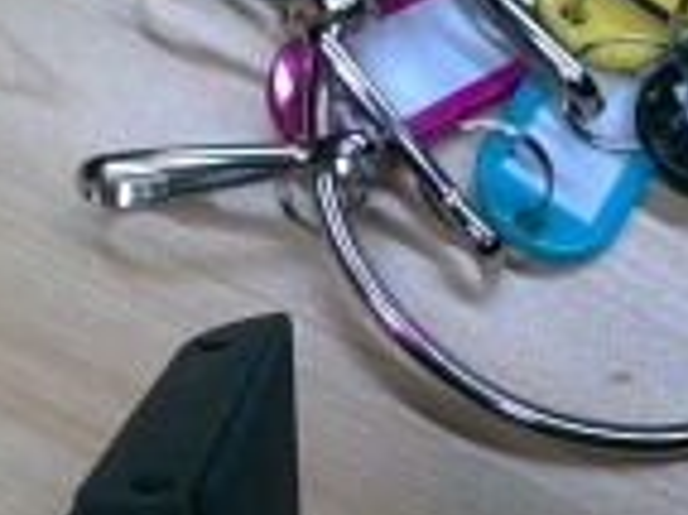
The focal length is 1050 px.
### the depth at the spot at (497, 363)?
About 133 mm from the camera.

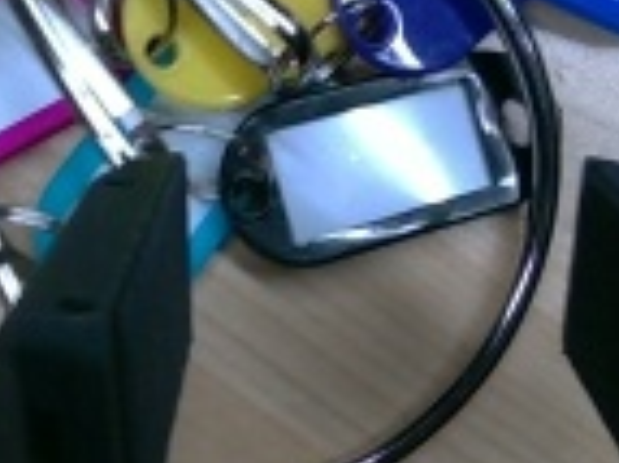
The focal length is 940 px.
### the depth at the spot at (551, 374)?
About 132 mm from the camera.

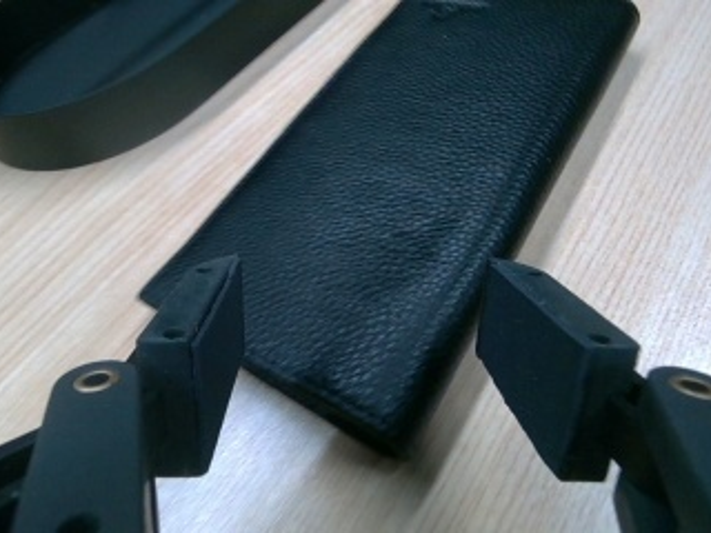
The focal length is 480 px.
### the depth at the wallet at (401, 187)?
About 152 mm from the camera.

